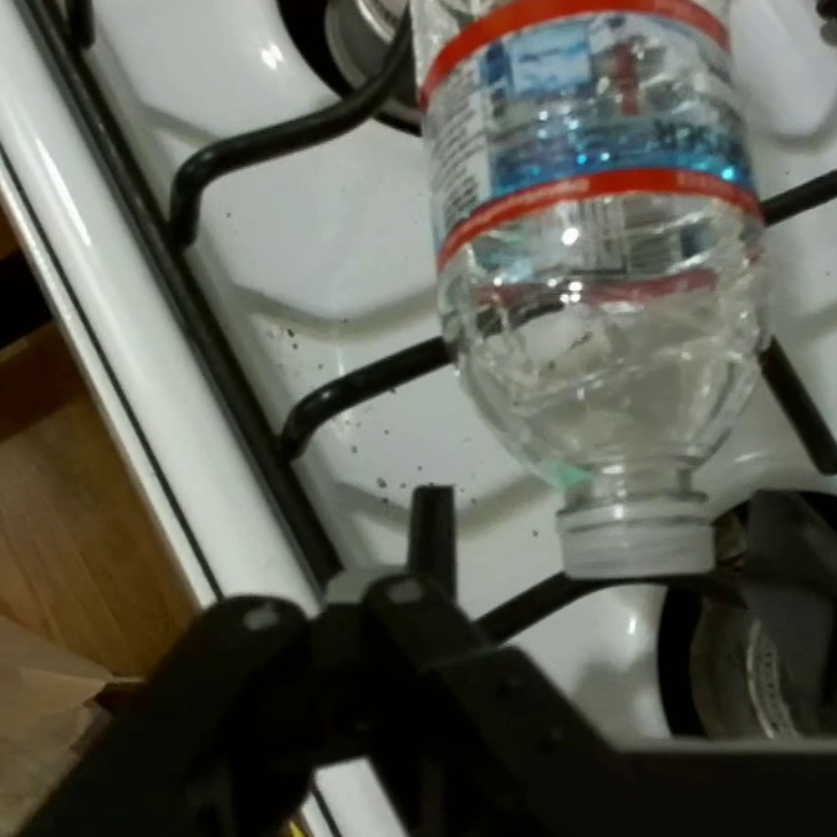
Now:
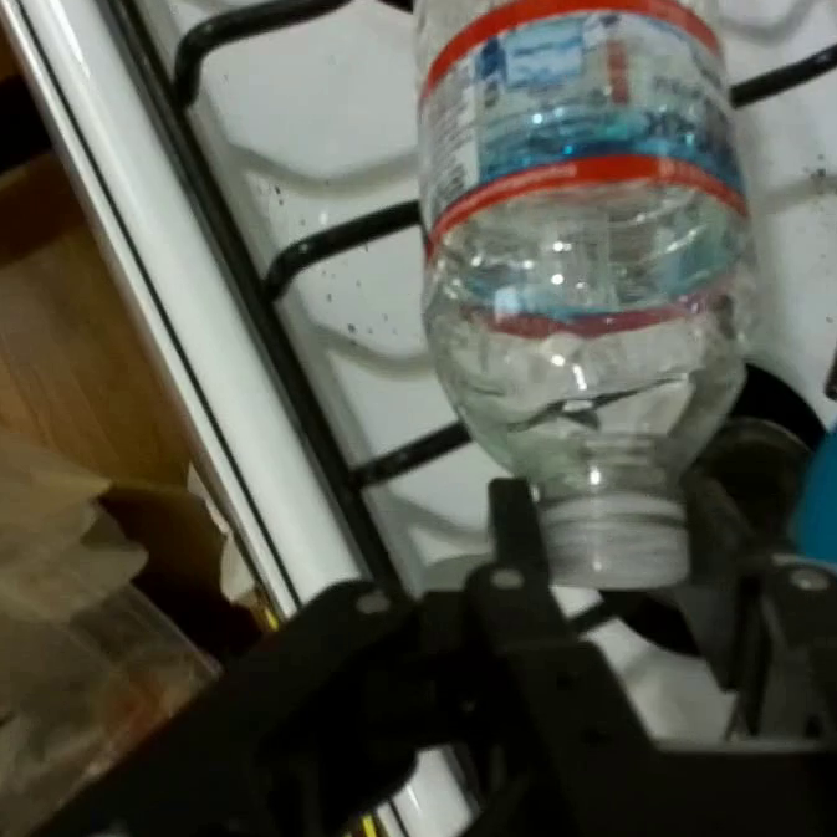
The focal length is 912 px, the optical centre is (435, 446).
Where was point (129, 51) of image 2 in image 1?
[121, 191]
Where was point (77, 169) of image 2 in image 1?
[63, 326]
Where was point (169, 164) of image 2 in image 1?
[166, 312]
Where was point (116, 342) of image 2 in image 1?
[119, 508]
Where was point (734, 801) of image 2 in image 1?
on the gripper
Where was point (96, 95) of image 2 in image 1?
[81, 241]
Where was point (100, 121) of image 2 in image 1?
[86, 269]
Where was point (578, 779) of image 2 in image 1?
on the gripper
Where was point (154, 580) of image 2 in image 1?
hidden
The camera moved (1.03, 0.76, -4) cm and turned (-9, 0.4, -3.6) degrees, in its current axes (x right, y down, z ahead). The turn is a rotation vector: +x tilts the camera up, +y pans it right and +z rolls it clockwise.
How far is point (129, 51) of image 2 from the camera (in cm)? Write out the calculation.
Same point in image 1: (121, 191)
Lens distortion: small
Corrected for the turn = (121, 191) rotated by (9, -0.4, 3.6) degrees = (117, 6)
Parallax in y = 6 − 51 = -45 px
Pixels from centre = 6 − 446 = -440 px
Depth = (focal length × move down − pixels from centre × move ahead) / parallax = (912 × 0.76 − (-440) × (-4)) / (-45) = (693.12 − 1760) / (-45) = -1066.88 / (-45) = 23.7 cm
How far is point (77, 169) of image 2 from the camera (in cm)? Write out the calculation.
Same point in image 1: (63, 326)
Lens distortion: small
Corrected for the turn = (63, 326) rotated by (9, -0.4, 3.6) degrees = (55, 151)
Parallax in x = 55 − 77 = -22 px
Pixels from centre = 55 − 435 = -380 px
Depth = (focal length × move right − pixels from centre × move ahead) / parallax = (912 × 1.03 − (-380) × (-4)) / (-22) = (939.36 − 1520) / (-22) = -580.64 / (-22) = 26.4 cm
